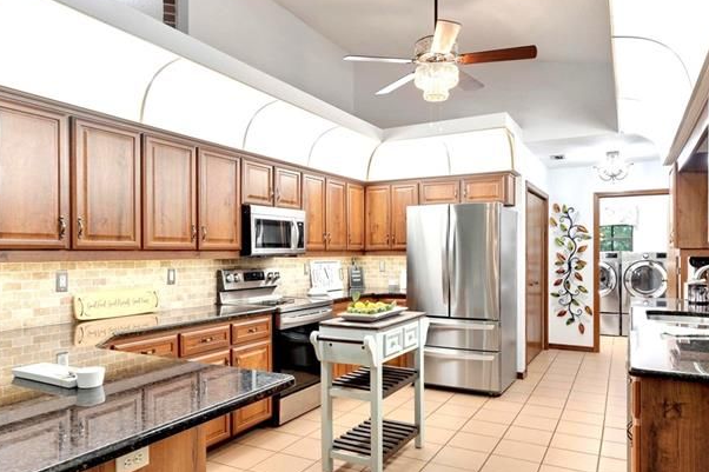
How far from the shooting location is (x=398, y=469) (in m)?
3.26

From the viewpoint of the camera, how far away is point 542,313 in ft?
22.9

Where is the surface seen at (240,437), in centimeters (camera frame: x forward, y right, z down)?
(379, -83, 148)

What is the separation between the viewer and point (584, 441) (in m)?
3.70

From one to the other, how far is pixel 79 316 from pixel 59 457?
2.38 metres

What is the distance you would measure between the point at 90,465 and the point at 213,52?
3.17 metres

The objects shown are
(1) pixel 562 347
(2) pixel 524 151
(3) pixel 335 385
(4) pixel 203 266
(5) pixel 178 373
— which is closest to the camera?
(5) pixel 178 373

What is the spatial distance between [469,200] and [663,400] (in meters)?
3.61

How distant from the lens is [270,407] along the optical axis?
157 inches

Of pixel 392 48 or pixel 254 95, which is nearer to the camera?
pixel 254 95

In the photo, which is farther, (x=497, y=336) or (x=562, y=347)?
(x=562, y=347)

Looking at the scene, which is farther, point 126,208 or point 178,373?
point 126,208

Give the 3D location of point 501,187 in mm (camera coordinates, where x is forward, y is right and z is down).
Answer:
(5160, 1479, -486)

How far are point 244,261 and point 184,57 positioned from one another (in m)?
1.89

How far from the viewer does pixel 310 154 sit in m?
5.39

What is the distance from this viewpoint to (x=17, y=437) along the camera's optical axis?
1.23m

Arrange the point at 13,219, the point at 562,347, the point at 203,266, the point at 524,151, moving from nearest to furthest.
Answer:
the point at 13,219 → the point at 203,266 → the point at 524,151 → the point at 562,347

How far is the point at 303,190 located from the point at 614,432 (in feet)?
11.1

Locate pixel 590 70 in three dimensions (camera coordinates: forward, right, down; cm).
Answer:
(564, 260, -183)

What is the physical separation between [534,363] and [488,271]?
2023 mm

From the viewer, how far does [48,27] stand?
2.86m

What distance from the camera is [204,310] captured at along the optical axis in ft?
13.0

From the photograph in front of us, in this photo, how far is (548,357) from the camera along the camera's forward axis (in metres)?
6.66
